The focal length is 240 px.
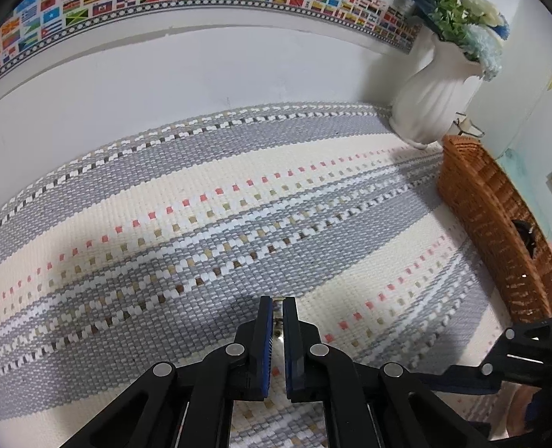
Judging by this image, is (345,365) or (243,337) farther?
(243,337)

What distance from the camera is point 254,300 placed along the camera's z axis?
13.4 cm

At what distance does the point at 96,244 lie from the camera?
0.411ft

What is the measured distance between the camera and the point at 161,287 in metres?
0.12

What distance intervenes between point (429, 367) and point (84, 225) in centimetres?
27.3

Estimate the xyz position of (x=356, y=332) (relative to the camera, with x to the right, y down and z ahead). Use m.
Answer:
(0.051, 0.069, 0.132)

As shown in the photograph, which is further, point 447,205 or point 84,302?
point 447,205

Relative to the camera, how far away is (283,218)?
17.1cm

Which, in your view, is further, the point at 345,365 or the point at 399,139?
the point at 399,139

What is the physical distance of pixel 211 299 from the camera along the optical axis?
12.9cm

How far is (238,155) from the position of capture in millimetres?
192

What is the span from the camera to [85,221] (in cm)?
12.9

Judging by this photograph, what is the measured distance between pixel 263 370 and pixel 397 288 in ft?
0.43

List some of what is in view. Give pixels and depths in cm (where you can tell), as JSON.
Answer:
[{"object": "brown wicker basket", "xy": [491, 224]}, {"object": "striped woven mat", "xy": [209, 217], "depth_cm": 15.8}, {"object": "small gold ring", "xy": [278, 326]}]

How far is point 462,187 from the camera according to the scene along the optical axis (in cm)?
19.4

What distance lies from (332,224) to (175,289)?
4.80 inches

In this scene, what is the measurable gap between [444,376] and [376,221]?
13.7 centimetres

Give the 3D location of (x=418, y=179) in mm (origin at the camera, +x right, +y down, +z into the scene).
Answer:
(175, -58, 249)
